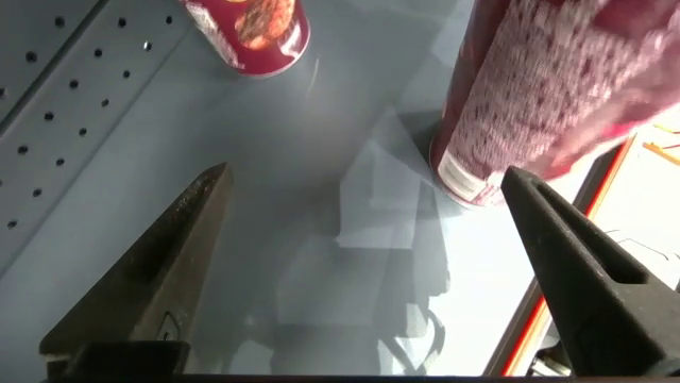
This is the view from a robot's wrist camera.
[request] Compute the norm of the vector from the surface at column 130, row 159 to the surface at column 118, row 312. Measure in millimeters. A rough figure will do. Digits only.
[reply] 201
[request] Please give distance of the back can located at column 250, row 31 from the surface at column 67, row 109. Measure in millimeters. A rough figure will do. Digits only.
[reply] 126
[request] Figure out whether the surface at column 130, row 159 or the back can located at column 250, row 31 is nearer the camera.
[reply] back can located at column 250, row 31
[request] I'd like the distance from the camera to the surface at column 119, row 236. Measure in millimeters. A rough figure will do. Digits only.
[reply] 225
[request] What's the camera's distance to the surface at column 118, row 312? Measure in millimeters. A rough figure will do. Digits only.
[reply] 70
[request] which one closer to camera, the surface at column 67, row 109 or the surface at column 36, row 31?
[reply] surface at column 36, row 31
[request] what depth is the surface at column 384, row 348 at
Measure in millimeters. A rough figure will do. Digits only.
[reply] 187
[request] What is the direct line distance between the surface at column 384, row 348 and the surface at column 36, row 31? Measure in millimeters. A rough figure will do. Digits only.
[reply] 250
